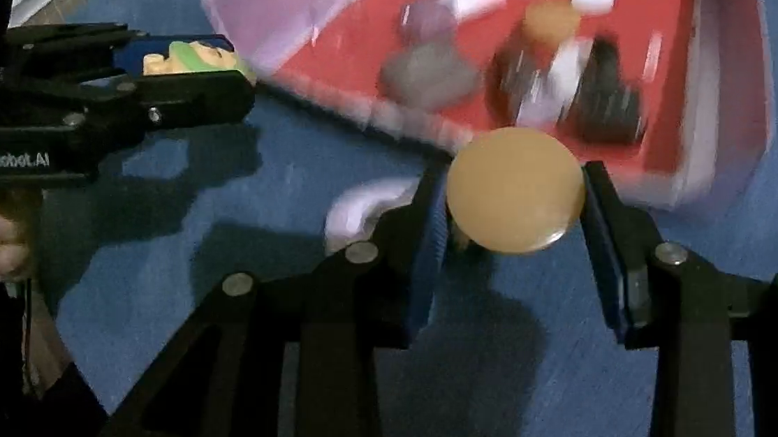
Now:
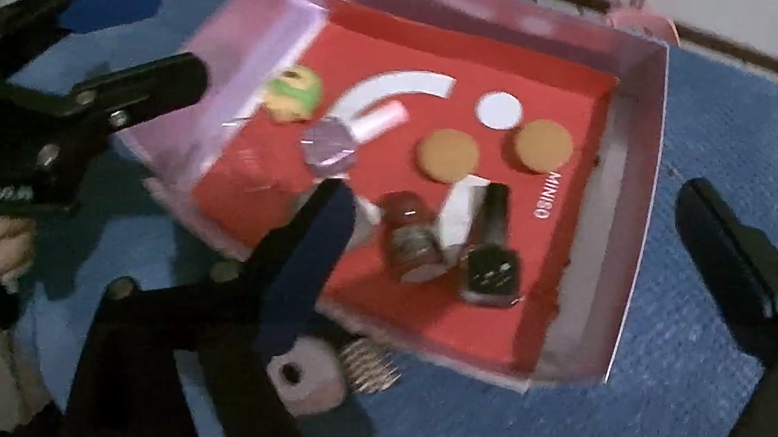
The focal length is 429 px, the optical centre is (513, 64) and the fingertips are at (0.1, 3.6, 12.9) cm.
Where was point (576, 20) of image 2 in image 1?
out of view
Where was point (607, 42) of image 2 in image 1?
out of view
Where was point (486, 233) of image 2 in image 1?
[601, 74]
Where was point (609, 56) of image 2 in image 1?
out of view
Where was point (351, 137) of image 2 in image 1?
[450, 19]
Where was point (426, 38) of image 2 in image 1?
out of view
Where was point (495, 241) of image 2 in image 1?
[612, 78]
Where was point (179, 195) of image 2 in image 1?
[270, 69]
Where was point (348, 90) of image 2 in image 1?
out of view
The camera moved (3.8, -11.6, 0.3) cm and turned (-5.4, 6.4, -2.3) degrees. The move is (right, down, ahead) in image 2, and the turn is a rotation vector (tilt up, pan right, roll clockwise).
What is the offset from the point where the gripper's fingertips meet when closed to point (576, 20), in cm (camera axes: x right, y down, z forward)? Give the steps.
In image 1: out of view, so can't triangulate
Depth ≈ 29.8 cm
Right of the camera = (x - centre x) · depth / focal length = (576 - 513) · 29.8 / 429 = 4.4 cm
Down from the camera = (y - centre y) · depth / focal length = (20 - 64) · 29.8 / 429 = -3.1 cm
Offset = (right, down, depth) - fingertips = (4.4, -3.1, 29.8) - (0.1, 3.6, 12.9) = (4.3, -6.7, 16.9) cm
Would closing now pinch that exact spot? no
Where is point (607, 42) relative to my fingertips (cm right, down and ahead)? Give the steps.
In image 1: out of view, so can't triangulate
Depth ≈ 30.1 cm
Right of the camera = (x - centre x) · depth / focal length = (607 - 513) · 30.1 / 429 = 6.6 cm
Down from the camera = (y - centre y) · depth / focal length = (42 - 64) · 30.1 / 429 = -1.5 cm
Offset = (right, down, depth) - fingertips = (6.6, -1.5, 30.1) - (0.1, 3.6, 12.9) = (6.5, -5.1, 17.2) cm
Would closing now pinch that exact spot? no
